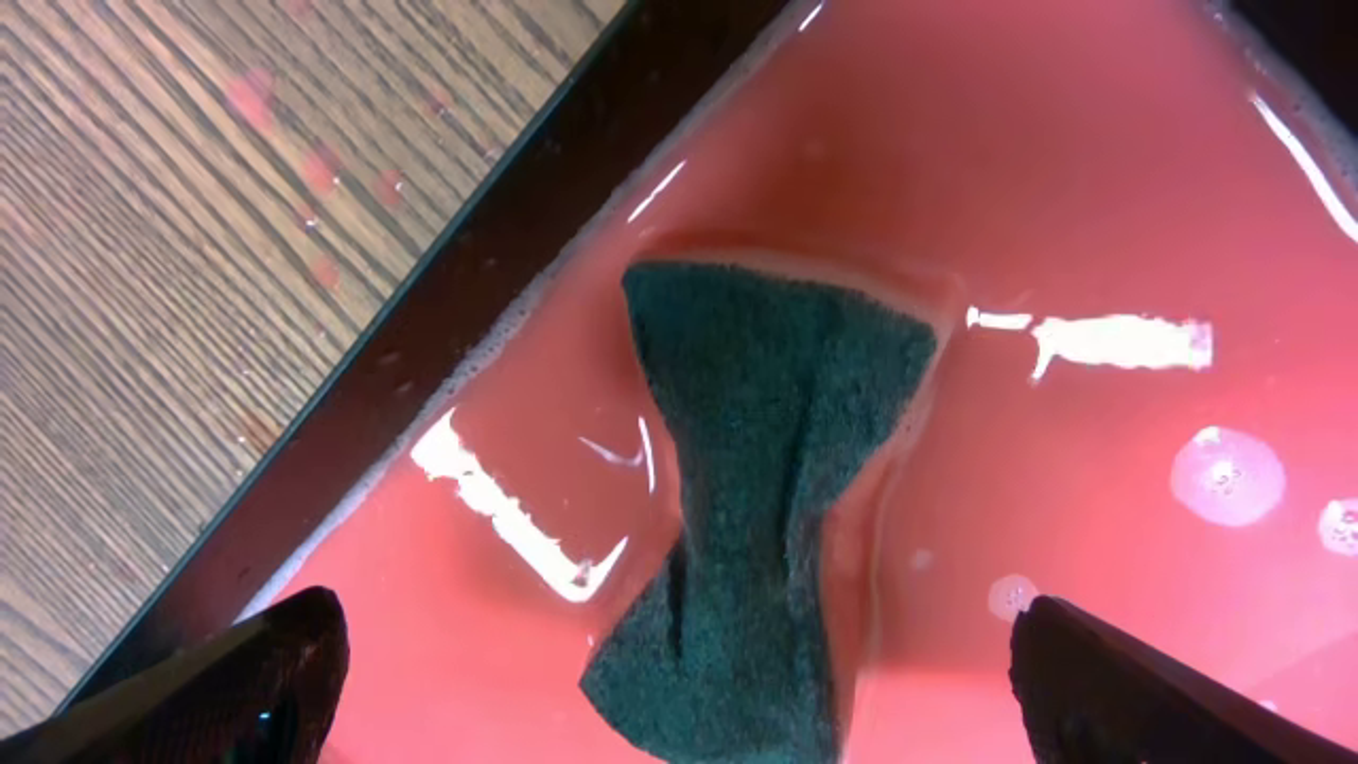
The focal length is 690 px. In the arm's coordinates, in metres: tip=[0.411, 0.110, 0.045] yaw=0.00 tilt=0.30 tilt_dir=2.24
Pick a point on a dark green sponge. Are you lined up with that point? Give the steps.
Dark green sponge: pixel (775, 499)
Spot straight below the gripper: (695, 569)
Gap right in the picture ≈ 0.013 m
Gap up in the picture ≈ 0.013 m
Picture right, in the arm's axes = (cos(yaw), sin(yaw)) = (cos(0.00), sin(0.00)) = (1.000, 0.000)
Picture up, in the arm's axes = (-sin(yaw), cos(yaw)) = (0.000, 1.000)
Move = gap right · picture right + gap up · picture up = 0.013 · (1.000, 0.000) + 0.013 · (0.000, 1.000) = (0.013, 0.013) m
Goal = tip + move = (0.411, 0.110) + (0.013, 0.013) = (0.424, 0.123) m
Length of the move = √(0.013² + 0.013²) = 0.018 m
Lined up (within 0.02 m)? 0.018 < 0.02, so yes
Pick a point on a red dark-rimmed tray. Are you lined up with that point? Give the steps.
Red dark-rimmed tray: pixel (1104, 192)
Spot straight below the gripper: (695, 569)
Gap right in the picture ≈ 0.062 m
Gap up in the picture ≈ 0.060 m
Picture right, in the arm's axes = (cos(yaw), sin(yaw)) = (cos(0.00), sin(0.00)) = (1.000, 0.000)
Picture up, in the arm's axes = (-sin(yaw), cos(yaw)) = (0.000, 1.000)
Move = gap right · picture right + gap up · picture up = 0.062 · (1.000, 0.000) + 0.060 · (0.000, 1.000) = (0.062, 0.060) m
Goal = tip + move = (0.411, 0.110) + (0.062, 0.060) = (0.473, 0.170) m
Length of the move = √(0.062² + 0.060²) = 0.086 m
Lined up (within 0.02 m)? 0.086 ≥ 0.02, so no
